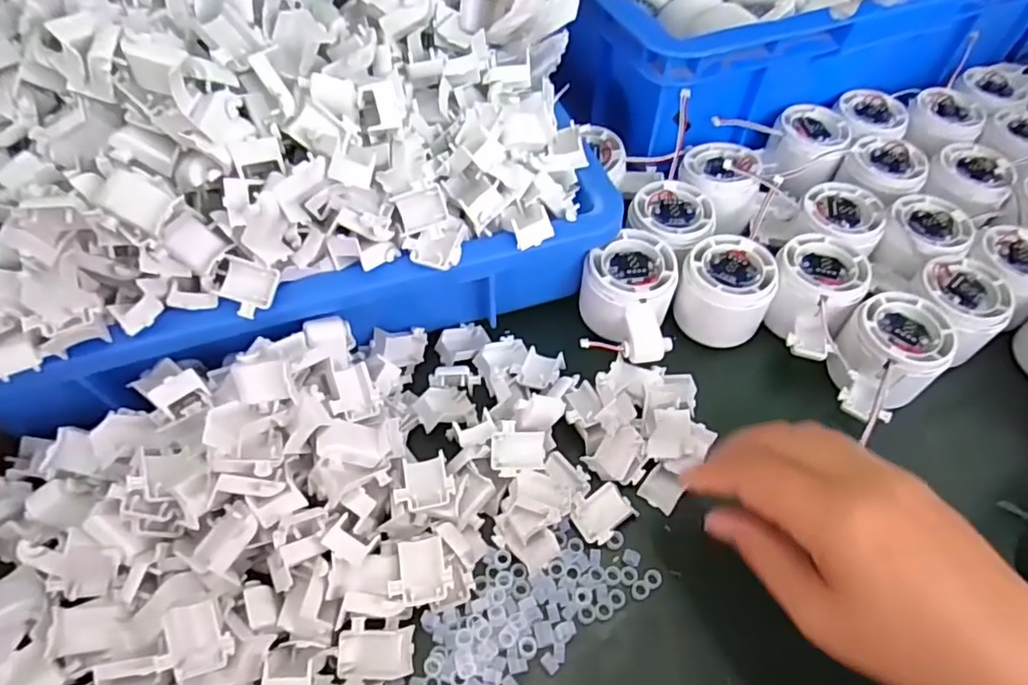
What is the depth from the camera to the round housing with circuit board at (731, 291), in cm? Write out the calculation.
Edges: (724, 234), (724, 348)
True span across the line of sight ≈ 7.4 cm
Span in pixels = 348 - 234 = 114 px
Focal length ≈ 600 px
Distance = focal length * true span / span in pixels = 600 * 7.4 / 114 = 38.9 cm
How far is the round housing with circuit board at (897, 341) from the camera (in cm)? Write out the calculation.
Edges: (840, 408), (945, 317)
True span across the line of sight ≈ 8.5 cm
Span in pixels = sqrt((945 - 840)^2 + (408 - 317)^2) = 139 px
Distance = focal length * true span / span in pixels = 600 * 8.5 / 139 = 36.7 cm
